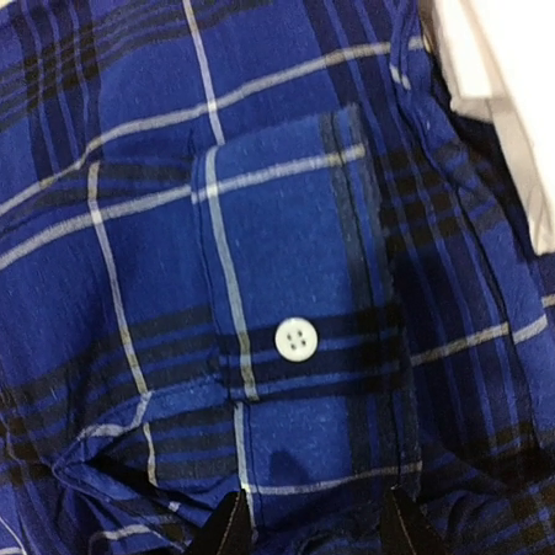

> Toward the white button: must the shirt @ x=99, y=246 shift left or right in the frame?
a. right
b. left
a. right
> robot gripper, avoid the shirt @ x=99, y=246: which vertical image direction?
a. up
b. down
b. down
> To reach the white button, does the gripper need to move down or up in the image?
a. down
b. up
b. up
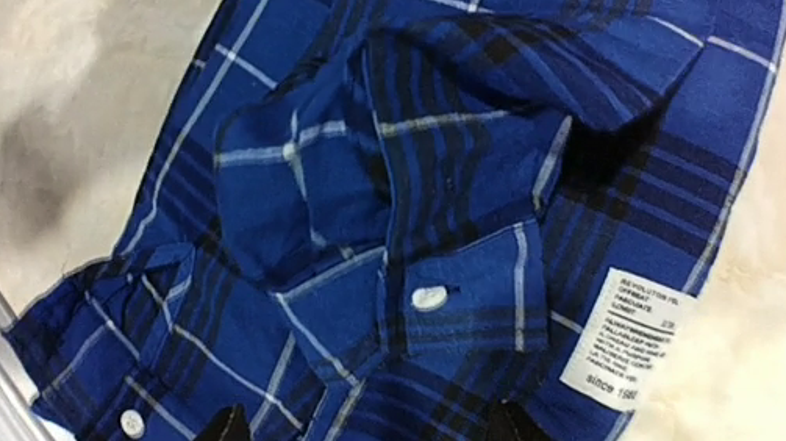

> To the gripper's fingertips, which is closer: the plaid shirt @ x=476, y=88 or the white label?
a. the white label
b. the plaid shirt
b. the plaid shirt
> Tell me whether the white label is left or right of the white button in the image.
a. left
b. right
b. right
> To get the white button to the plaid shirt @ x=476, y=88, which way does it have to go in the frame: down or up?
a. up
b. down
a. up
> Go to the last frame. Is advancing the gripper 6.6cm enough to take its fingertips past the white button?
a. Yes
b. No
b. No
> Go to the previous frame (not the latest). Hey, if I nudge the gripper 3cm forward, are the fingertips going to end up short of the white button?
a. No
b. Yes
b. Yes
